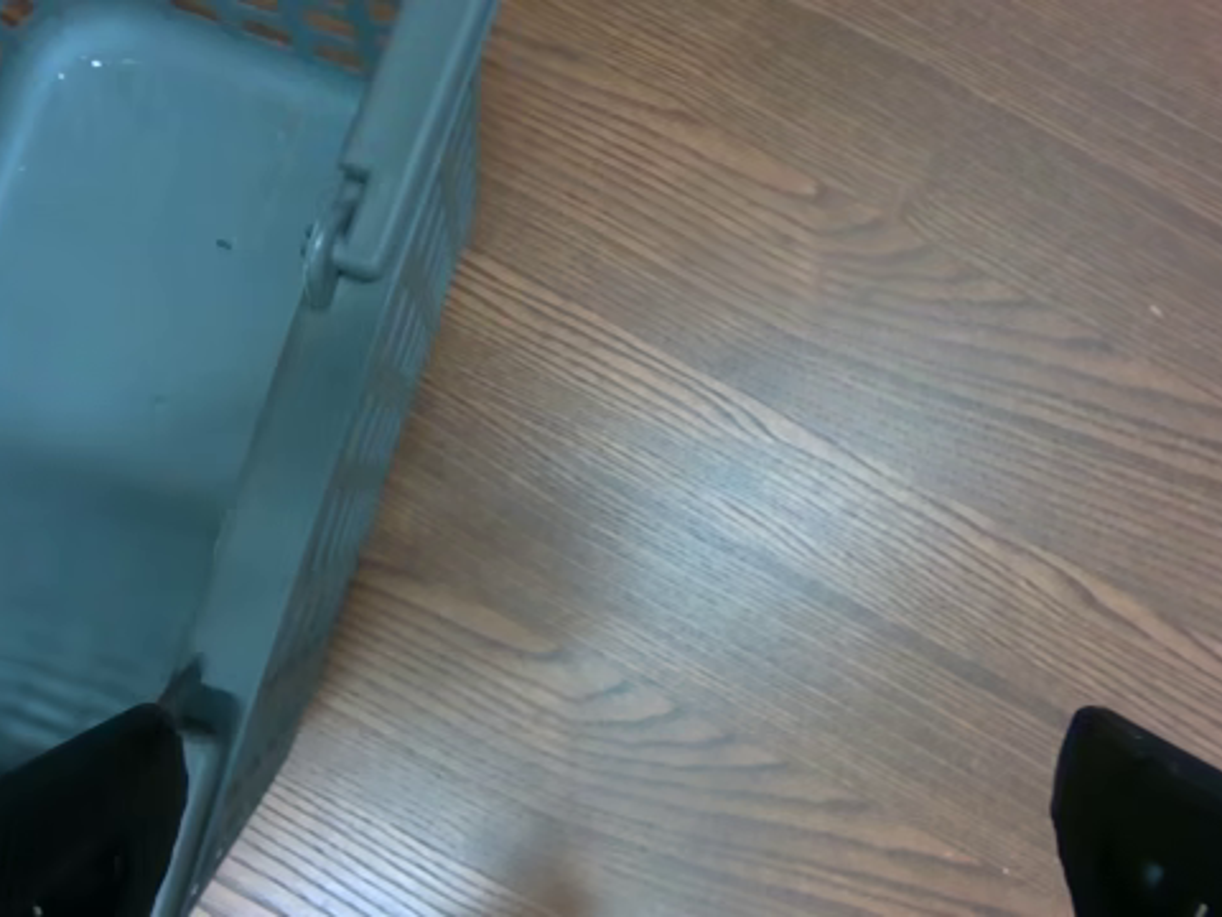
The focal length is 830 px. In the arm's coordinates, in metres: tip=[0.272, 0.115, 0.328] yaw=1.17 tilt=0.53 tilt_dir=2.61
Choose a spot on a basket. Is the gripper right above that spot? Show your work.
Basket: pixel (131, 192)
Going straight down, the gripper lands at: (554, 568)
Gap right in the picture ≈ -0.216 m
Gap up in the picture ≈ 0.187 m
Picture right, in the arm's axes = (cos(yaw), sin(yaw)) = (cos(1.17), sin(1.17)) = (0.390, 0.921)
Picture up, in the arm's axes = (-sin(yaw), cos(yaw)) = (-0.921, 0.390)
Move = gap right × picture right + gap up × picture up = -0.216 × (0.390, 0.921) + 0.187 × (-0.921, 0.390) = (-0.256, -0.126) m
New position = tip + move = (0.272, 0.115) + (-0.256, -0.126) = (0.016, -0.011) m
Distance to move = √((-0.256)² + (-0.126)²) = 0.285 m
Lined up (within 0.02 m)? 0.285 ≥ 0.02, so no
